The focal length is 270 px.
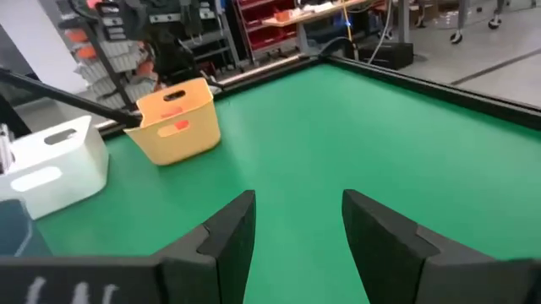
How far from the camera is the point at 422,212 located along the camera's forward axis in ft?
0.806

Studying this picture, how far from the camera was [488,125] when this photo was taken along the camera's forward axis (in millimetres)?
326

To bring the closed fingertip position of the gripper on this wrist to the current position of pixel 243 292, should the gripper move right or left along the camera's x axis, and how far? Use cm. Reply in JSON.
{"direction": "left", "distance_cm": 1.9}

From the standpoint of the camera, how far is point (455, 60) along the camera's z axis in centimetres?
251.9

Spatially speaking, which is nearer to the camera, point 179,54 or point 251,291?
point 251,291

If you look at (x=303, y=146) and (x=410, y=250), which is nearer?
(x=410, y=250)

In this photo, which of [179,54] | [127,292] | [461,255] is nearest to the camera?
[127,292]

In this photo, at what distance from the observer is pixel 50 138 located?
50.0 cm

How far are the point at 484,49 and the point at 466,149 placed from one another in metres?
3.054

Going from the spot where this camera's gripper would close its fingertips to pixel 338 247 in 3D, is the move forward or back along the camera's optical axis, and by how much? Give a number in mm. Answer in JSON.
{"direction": "forward", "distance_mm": 129}

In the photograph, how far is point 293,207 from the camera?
294 millimetres

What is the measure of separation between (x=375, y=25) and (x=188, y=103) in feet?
11.602

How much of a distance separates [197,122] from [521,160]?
38.5 cm

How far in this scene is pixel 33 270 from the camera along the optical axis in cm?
3.5

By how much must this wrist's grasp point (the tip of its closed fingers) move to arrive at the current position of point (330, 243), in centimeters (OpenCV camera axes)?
(4.3, 6.2, 13.3)

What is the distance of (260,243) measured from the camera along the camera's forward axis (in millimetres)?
262

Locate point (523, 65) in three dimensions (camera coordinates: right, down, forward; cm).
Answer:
(197.1, -68.1, 211.9)

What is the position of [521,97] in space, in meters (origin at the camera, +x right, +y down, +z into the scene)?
(1.638, -0.361, 1.777)

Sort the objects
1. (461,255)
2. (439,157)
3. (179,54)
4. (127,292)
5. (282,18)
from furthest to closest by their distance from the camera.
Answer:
1. (282,18)
2. (179,54)
3. (439,157)
4. (461,255)
5. (127,292)

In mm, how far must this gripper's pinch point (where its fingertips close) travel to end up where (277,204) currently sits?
197

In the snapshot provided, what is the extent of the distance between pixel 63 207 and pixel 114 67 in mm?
2209

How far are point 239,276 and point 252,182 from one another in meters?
0.274

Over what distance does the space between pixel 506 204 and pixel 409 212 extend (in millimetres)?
76

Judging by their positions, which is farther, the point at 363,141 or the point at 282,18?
the point at 282,18

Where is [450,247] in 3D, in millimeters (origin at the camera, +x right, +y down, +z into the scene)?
(40, 21, 61)

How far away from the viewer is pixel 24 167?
0.362 meters

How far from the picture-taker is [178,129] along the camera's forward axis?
0.415 meters
